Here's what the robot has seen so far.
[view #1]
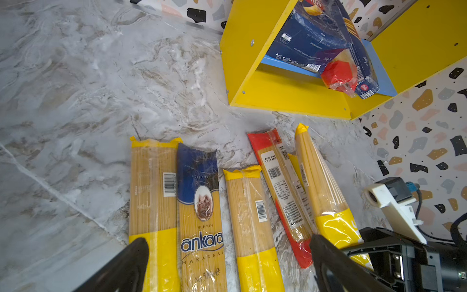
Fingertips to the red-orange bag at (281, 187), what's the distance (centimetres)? Around 29.7 centimeters.
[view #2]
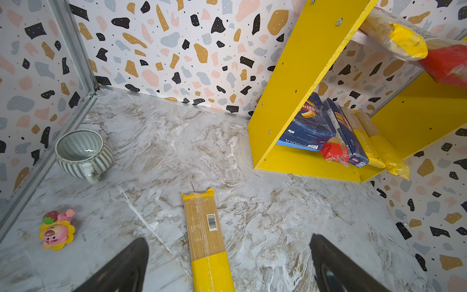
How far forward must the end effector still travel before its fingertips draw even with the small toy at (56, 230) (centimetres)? Around 15.9 centimeters.
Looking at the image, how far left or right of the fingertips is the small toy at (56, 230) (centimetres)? Left 32.5 centimeters.
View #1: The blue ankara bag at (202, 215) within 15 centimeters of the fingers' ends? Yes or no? No.
